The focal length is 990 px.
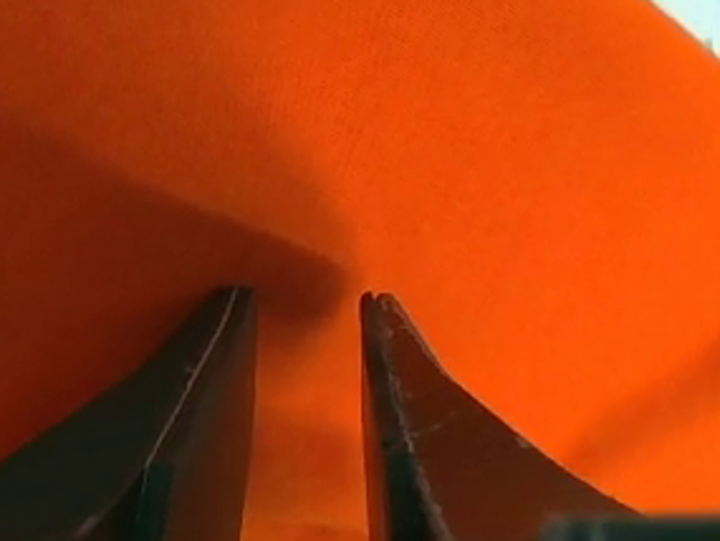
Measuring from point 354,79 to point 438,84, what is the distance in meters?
0.015

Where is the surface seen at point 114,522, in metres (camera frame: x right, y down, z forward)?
(-0.018, 0.018, 0.074)

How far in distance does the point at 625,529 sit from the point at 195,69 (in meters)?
0.101

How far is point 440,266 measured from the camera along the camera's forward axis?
16.7cm

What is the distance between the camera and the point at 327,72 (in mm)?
136

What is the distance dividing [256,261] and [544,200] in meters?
0.056

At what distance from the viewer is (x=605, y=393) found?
0.210 meters

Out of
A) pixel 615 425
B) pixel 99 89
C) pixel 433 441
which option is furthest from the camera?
pixel 615 425

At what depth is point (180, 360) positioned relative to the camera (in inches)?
4.46

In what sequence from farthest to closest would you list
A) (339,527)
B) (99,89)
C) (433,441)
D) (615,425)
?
(615,425), (339,527), (99,89), (433,441)

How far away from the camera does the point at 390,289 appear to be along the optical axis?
0.535 feet

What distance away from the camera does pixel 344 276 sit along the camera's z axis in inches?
6.13

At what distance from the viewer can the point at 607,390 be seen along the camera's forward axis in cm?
21.0

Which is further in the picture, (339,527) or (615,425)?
(615,425)

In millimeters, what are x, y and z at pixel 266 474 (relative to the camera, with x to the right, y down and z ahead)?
(-15, 33, 166)

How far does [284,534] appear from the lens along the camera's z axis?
0.174 meters

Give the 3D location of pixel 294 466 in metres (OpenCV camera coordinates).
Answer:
(-0.011, 0.032, 0.168)

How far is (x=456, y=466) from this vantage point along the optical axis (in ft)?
0.277

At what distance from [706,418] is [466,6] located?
13.3 cm

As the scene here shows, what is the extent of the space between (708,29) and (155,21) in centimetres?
10.9

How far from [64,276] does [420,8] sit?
6.2 centimetres
